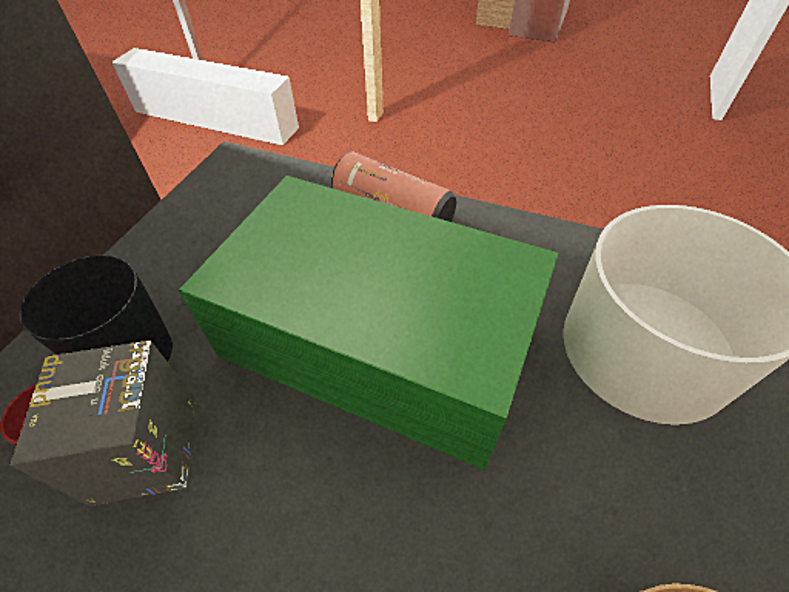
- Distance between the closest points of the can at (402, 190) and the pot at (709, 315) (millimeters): 149 millimetres
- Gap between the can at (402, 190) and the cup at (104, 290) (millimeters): 221 millimetres
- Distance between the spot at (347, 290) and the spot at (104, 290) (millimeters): 224 millimetres
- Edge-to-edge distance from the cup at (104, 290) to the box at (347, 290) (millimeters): 37 millimetres
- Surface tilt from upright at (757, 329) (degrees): 1 degree
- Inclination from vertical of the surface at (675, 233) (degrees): 1 degree
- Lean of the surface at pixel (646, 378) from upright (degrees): 2 degrees
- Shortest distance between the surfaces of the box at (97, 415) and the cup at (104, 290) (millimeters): 13 millimetres
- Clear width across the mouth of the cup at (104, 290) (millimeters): 79 millimetres
